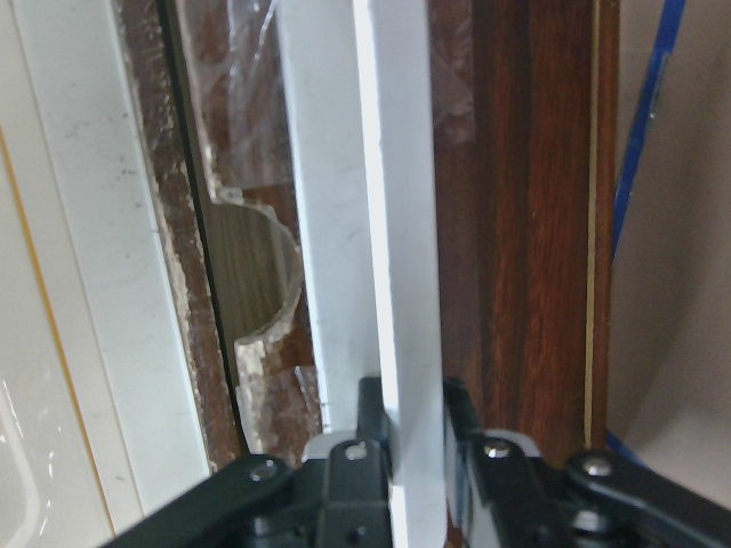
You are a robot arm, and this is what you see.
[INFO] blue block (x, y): Blue block not visible
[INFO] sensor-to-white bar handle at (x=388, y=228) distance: 12 cm
